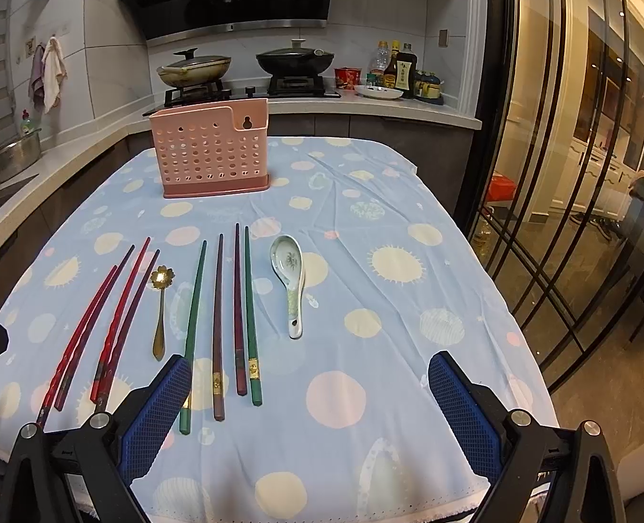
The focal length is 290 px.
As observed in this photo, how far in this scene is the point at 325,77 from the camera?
4.231ft

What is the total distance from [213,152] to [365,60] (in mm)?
1284

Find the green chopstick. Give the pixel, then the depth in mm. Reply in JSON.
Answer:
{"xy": [193, 308], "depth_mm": 266}

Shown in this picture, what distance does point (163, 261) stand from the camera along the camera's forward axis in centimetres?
32.1

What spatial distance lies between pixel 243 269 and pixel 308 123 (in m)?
0.778

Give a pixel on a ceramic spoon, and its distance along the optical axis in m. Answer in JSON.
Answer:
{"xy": [291, 284], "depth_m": 0.300}

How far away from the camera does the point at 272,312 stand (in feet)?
0.896

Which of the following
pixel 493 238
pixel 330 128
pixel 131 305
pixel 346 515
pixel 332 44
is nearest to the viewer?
pixel 346 515

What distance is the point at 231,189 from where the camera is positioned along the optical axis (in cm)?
45.9

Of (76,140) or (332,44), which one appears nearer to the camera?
(76,140)

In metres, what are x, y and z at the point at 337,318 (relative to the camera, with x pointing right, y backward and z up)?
(0.014, -0.271, -0.053)

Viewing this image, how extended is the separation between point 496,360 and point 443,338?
60 mm

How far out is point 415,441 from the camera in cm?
18.1

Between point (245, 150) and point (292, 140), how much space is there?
10.90 inches

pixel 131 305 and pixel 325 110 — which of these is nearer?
pixel 131 305

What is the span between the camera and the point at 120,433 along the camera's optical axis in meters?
0.056

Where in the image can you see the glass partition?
(585, 170)

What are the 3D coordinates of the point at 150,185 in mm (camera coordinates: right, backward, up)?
(-328, -486, 150)

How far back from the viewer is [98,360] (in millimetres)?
208

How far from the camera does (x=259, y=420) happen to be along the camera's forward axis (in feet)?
0.623
